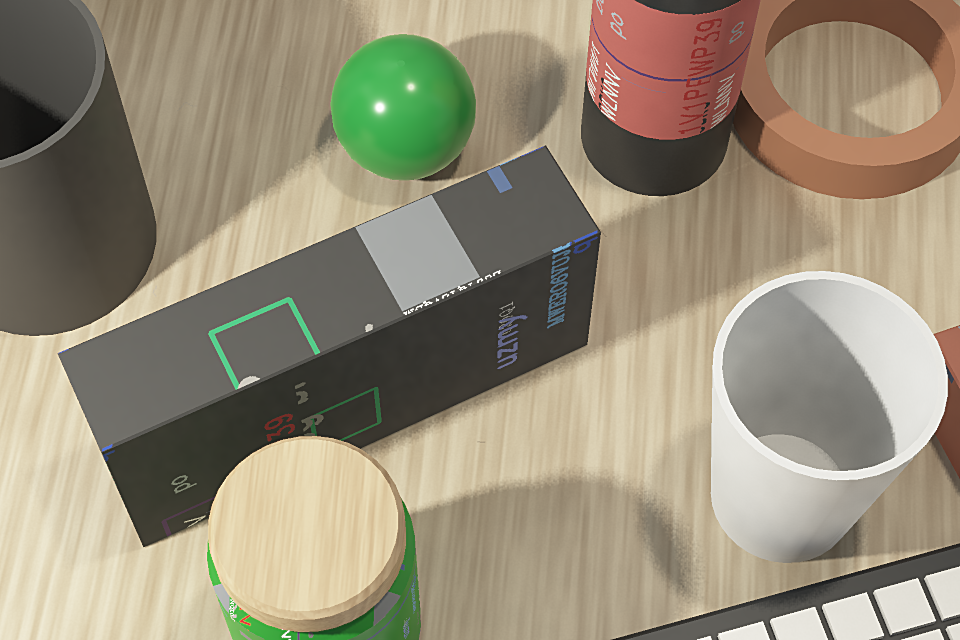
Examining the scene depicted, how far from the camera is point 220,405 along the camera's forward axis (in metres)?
0.58

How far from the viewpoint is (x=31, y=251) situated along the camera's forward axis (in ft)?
2.06

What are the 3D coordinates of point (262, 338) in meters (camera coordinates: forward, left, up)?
(0.585, 0.071, -0.006)

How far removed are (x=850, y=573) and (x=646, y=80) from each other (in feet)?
0.62

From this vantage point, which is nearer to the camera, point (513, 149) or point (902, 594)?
point (902, 594)

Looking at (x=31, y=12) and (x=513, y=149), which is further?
(x=513, y=149)

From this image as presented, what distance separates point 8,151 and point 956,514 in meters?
0.39

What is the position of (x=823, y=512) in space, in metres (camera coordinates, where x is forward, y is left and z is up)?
(0.577, -0.111, -0.062)

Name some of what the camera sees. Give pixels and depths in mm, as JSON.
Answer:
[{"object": "ball", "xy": [403, 107], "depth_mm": 668}, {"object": "jar", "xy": [313, 546], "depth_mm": 536}]

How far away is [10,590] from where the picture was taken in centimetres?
63.1

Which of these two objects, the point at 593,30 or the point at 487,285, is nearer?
the point at 487,285

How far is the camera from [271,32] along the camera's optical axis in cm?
74.9

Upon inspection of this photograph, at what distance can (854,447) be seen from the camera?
634 millimetres

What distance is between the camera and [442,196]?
612mm

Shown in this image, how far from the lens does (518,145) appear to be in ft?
2.37

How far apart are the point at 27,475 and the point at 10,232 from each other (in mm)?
95

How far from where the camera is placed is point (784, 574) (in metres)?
0.64

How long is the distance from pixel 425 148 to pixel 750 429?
161mm
